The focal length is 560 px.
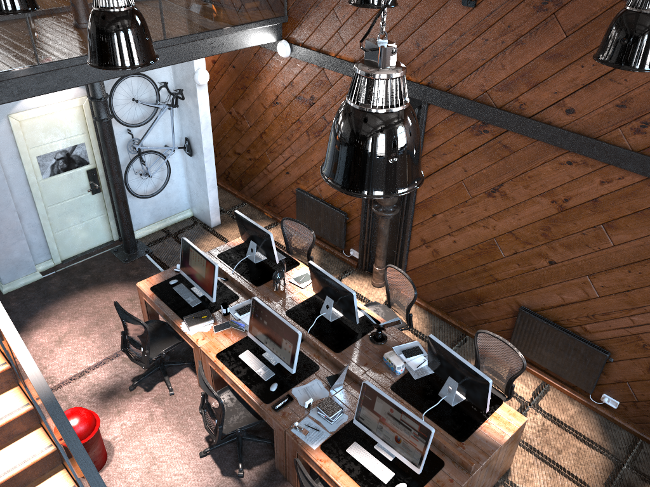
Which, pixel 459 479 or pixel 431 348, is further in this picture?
pixel 431 348

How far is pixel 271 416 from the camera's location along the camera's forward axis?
5086 millimetres

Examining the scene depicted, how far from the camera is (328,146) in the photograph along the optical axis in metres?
2.37

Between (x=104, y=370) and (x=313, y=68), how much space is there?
14.7 ft

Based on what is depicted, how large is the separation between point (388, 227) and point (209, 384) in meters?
3.29

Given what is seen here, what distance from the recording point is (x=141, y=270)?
7975 mm

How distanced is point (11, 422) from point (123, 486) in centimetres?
162

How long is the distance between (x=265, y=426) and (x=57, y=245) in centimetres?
423

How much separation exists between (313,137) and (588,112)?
375cm

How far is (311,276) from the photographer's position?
621cm

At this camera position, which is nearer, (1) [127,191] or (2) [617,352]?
(2) [617,352]

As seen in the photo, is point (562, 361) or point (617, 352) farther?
point (562, 361)

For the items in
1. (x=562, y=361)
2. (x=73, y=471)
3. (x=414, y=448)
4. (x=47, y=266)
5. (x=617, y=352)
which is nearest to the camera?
(x=73, y=471)

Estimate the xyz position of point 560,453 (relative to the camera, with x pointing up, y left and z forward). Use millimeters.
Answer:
(-2128, -2379, 5693)

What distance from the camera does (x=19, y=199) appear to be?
7.29 metres

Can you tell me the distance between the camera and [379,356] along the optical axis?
18.8 feet

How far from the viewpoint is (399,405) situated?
4520 millimetres

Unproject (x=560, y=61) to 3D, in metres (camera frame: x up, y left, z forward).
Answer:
(1.62, -2.09, 4.99)

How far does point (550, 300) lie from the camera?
6.06 meters

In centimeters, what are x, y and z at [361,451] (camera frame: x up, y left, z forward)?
(-176, -31, 478)

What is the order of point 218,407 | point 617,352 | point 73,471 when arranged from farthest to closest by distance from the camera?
point 617,352 > point 218,407 > point 73,471

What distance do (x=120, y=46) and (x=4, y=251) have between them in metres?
4.96

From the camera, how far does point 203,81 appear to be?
7585mm
